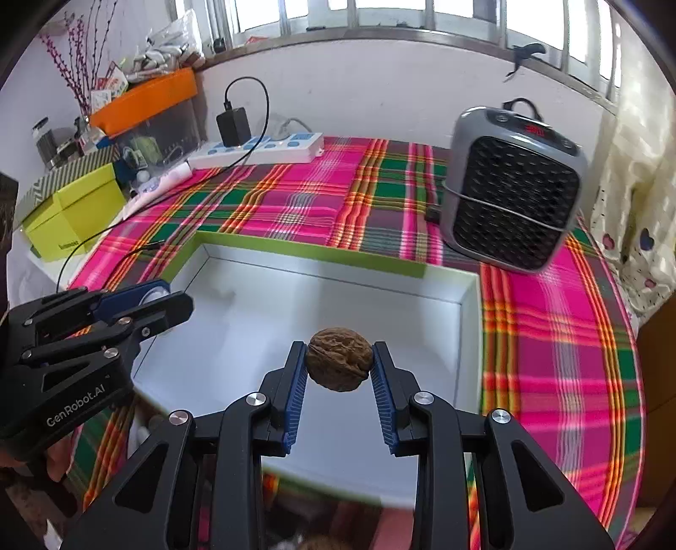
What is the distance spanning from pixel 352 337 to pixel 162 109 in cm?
56.7

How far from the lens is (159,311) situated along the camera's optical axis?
0.12m

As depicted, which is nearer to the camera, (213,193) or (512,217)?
(512,217)

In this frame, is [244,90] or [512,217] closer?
[512,217]

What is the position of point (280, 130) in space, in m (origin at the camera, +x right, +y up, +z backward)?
(-0.092, 0.251, -0.367)

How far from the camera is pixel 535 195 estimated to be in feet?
0.45

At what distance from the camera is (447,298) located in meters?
0.18

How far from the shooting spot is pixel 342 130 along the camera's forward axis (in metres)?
0.47

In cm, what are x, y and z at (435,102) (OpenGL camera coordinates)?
(18.5, 33.8, -37.3)

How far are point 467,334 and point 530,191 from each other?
11.3 centimetres

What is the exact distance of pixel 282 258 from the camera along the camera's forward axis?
8.19 inches

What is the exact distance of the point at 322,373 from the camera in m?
0.11

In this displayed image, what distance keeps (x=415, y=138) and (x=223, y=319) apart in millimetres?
472

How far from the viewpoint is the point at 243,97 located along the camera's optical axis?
0.45 m

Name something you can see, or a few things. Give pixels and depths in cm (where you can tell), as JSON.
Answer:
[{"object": "grey fan heater", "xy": [511, 191], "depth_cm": 14.7}, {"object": "brown walnut", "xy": [339, 365], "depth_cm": 10.4}, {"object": "yellow-green box", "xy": [72, 216]}]

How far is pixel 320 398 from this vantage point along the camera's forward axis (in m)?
0.15

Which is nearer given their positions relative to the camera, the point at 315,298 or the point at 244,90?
the point at 315,298

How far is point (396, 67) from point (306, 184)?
0.31m
